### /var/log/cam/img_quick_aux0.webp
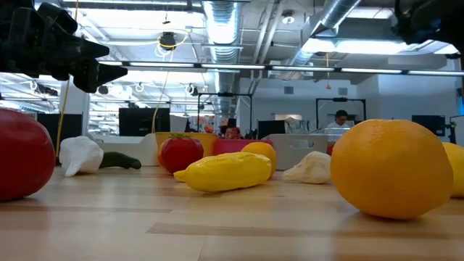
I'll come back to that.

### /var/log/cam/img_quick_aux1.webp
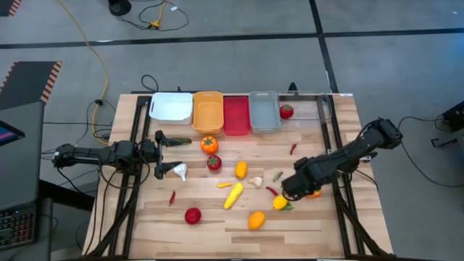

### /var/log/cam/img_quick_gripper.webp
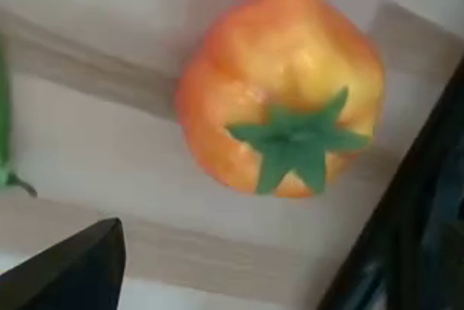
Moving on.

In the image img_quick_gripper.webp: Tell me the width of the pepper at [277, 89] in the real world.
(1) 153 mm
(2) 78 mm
2
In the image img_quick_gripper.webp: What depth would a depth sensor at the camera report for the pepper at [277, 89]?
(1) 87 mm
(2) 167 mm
2
